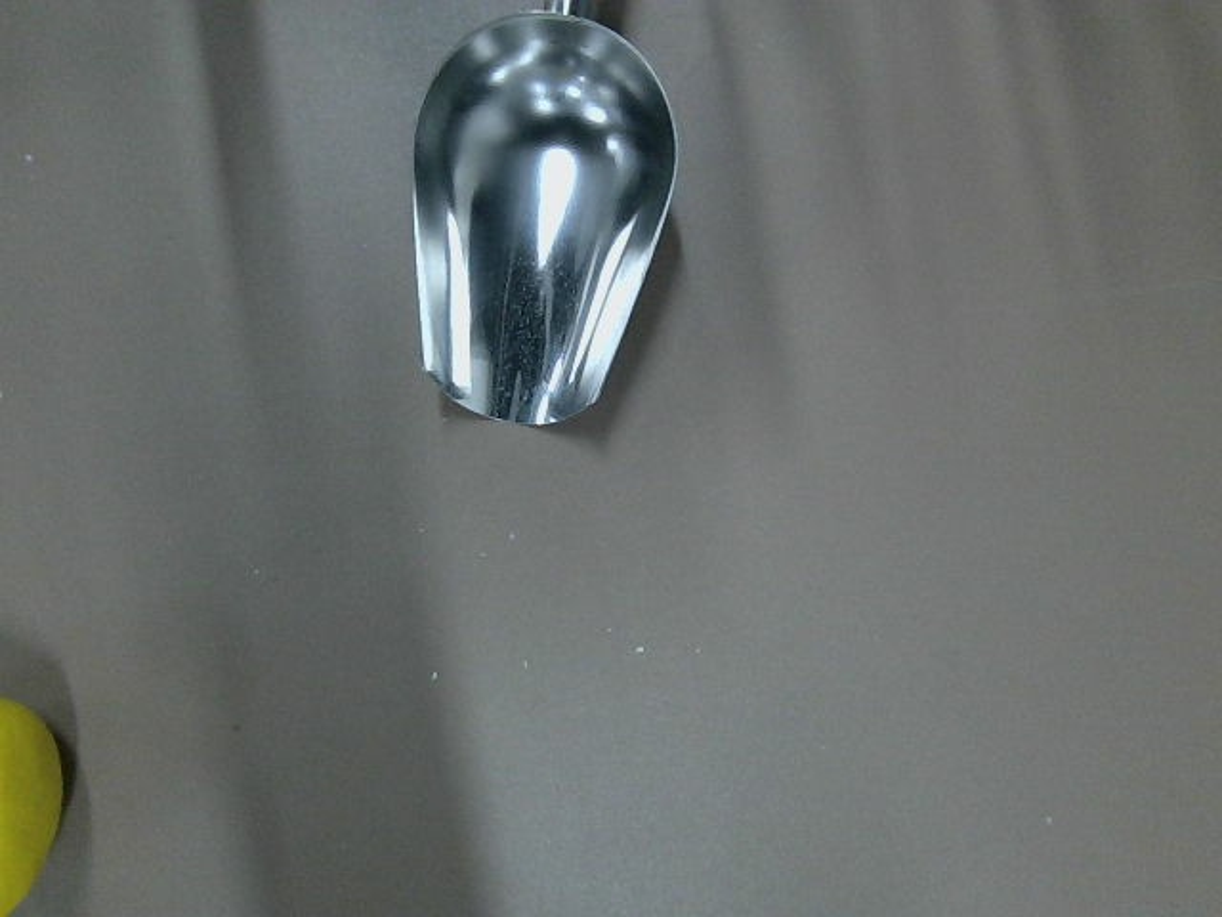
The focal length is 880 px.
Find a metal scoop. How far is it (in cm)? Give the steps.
Position in the image: (545, 132)
Opposite edges: (415, 212), (665, 212)
Apparent size = 665 - 415 = 250 px
Physical size ≈ 9.3 cm
Depth = focal length · physical size / apparent size = 880 · 9.3 / 250 = 32.7 cm
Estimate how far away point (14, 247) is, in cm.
35.0
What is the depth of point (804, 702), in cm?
35.6
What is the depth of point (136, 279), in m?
0.352
